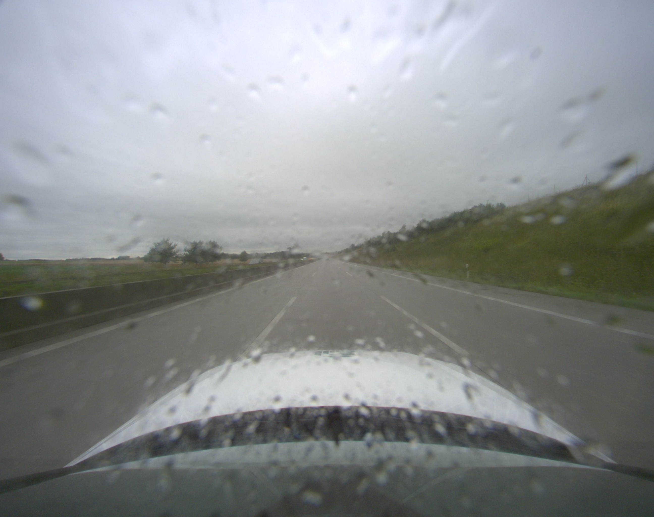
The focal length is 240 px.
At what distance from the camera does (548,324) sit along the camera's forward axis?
17.9 feet

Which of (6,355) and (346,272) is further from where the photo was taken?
(346,272)

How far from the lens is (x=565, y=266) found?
13588mm

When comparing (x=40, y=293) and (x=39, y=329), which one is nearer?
(x=39, y=329)

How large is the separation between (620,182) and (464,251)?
45.9 feet

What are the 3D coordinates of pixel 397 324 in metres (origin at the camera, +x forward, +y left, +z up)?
(5.59, -1.50, -1.51)

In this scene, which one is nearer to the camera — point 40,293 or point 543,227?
point 40,293

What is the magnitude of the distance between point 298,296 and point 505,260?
18246 mm

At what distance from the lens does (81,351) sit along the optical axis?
4279 millimetres

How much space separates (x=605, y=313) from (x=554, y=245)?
1341cm

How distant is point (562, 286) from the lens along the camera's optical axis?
1074 cm

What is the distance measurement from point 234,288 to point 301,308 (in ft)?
23.6

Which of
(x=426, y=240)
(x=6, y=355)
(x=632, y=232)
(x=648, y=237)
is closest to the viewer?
(x=6, y=355)

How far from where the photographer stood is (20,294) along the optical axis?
5129 mm

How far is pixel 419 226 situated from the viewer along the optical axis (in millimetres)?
67073

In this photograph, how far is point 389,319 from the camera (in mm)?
6039

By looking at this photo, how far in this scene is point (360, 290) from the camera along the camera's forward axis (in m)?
11.6

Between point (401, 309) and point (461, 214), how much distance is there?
161ft

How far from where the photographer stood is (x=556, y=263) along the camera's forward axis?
14793 mm

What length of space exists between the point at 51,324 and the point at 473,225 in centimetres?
4727

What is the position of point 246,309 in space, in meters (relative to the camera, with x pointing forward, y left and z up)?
(7.45, 2.58, -1.56)

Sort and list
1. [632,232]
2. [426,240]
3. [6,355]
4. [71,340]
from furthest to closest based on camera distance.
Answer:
[426,240], [632,232], [71,340], [6,355]

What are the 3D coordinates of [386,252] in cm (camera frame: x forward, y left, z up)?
(7081, -1586, 143)
